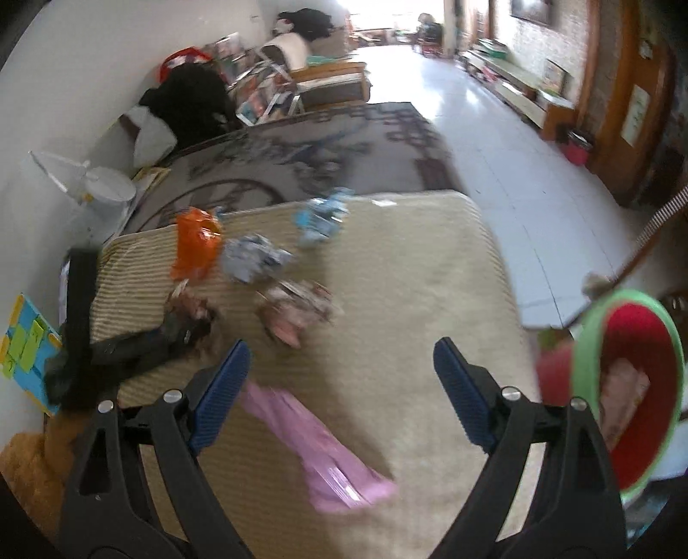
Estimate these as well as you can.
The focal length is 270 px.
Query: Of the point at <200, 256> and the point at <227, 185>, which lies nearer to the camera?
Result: point at <200, 256>
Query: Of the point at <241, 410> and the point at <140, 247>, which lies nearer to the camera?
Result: point at <241, 410>
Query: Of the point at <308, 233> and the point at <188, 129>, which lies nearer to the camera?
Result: point at <308, 233>
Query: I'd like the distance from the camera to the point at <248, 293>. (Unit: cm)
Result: 31
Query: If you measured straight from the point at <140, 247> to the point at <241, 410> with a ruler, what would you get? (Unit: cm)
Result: 39
